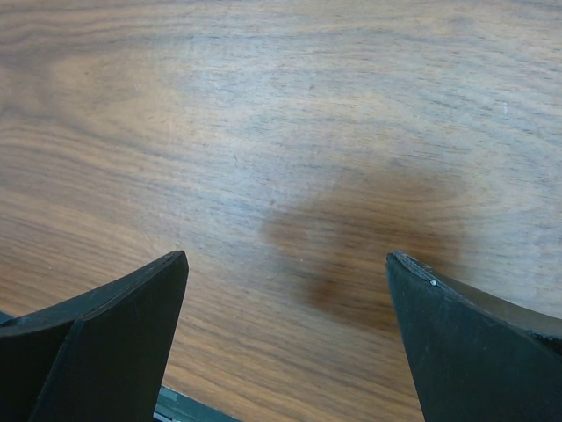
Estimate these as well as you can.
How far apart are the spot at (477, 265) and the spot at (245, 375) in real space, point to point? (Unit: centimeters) About 14.2 cm.
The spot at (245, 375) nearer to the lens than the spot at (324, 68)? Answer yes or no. no
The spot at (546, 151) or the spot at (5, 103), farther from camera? The spot at (5, 103) is the farther one.
